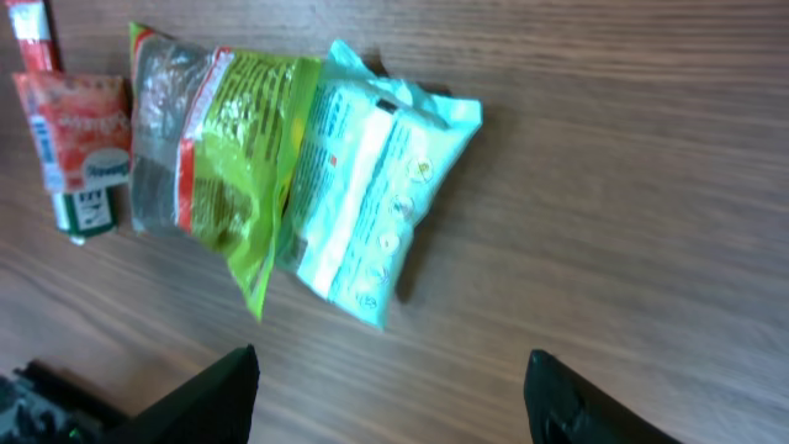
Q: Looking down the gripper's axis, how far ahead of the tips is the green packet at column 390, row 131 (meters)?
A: 0.100
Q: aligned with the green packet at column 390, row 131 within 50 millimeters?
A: yes
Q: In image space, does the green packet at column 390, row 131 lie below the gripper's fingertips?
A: no
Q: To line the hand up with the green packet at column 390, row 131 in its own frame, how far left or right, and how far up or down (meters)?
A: left: 0.001, up: 0.035
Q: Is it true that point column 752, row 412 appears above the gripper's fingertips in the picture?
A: no
